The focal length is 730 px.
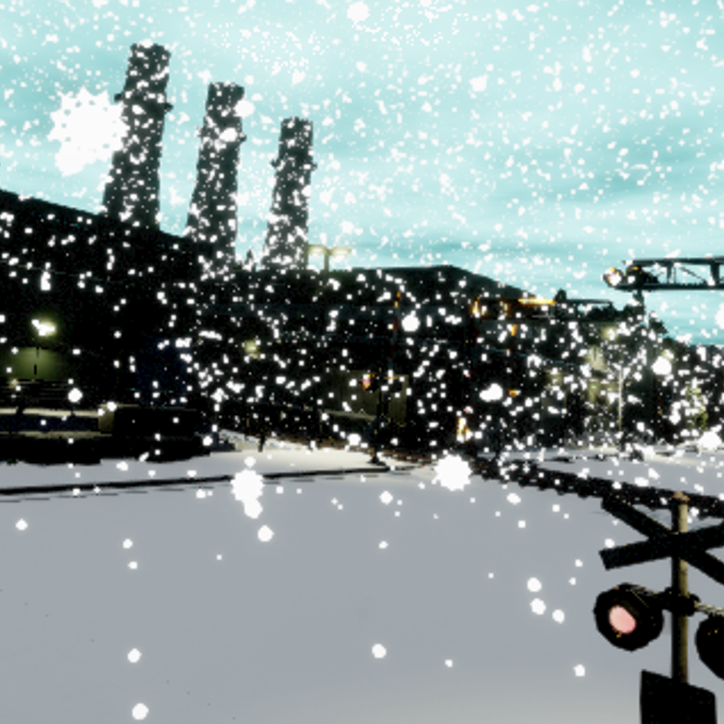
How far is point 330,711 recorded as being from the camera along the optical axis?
30.4ft

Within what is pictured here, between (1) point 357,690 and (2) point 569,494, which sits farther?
(2) point 569,494

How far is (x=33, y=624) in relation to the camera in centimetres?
1047

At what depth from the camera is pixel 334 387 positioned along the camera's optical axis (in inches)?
1725

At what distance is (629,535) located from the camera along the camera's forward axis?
24504mm

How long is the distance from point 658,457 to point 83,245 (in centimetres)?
4921

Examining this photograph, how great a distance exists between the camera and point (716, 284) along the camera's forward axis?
27.2 m

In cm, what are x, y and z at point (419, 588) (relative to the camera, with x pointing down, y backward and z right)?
(421, -1524, 96)

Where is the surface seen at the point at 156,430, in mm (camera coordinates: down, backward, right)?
(2417, -27149, -7790)

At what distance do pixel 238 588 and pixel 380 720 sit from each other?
4.96 meters

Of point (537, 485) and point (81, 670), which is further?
point (537, 485)

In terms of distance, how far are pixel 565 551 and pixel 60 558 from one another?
1285 cm

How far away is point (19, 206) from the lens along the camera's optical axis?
3168 cm

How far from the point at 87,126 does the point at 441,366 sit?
44.0 metres

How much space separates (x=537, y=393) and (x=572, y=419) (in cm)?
724

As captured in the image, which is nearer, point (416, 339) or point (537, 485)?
point (537, 485)

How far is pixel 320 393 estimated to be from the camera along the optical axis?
44398mm

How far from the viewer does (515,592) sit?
15.9 metres

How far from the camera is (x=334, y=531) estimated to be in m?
19.6

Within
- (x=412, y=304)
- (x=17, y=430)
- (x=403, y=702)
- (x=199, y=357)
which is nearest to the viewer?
(x=403, y=702)

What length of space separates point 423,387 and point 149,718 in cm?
3471

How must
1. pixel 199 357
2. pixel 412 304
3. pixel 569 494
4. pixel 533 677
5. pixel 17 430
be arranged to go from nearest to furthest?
1. pixel 533 677
2. pixel 17 430
3. pixel 569 494
4. pixel 412 304
5. pixel 199 357

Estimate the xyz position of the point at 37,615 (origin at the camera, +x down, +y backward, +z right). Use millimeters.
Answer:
(3639, -10831, -4805)
